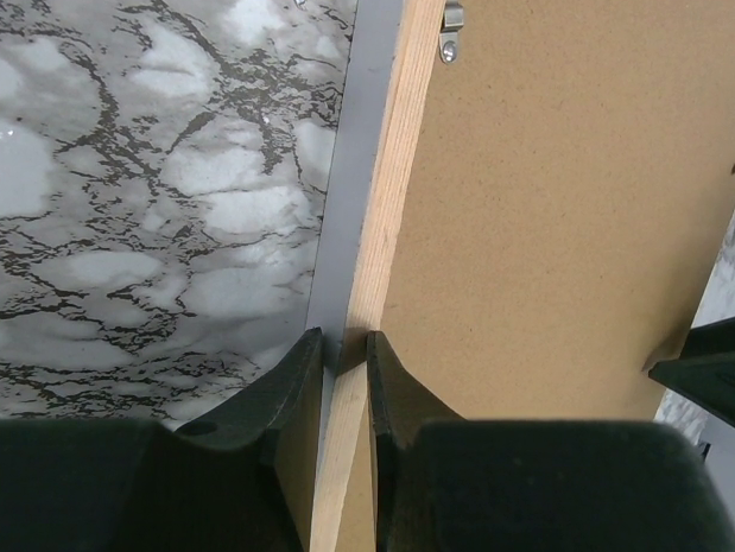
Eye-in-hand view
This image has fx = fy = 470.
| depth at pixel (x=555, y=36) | 17.6 cm |
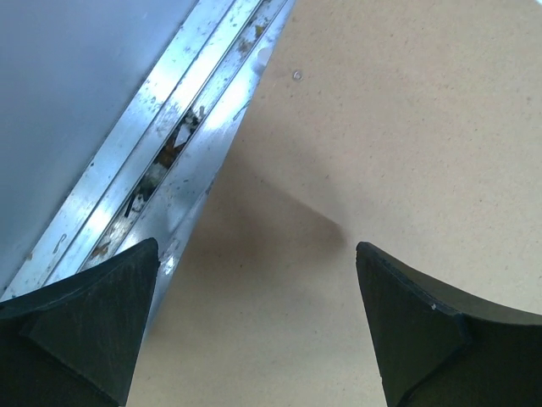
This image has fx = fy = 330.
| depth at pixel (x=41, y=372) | 7.3 cm |
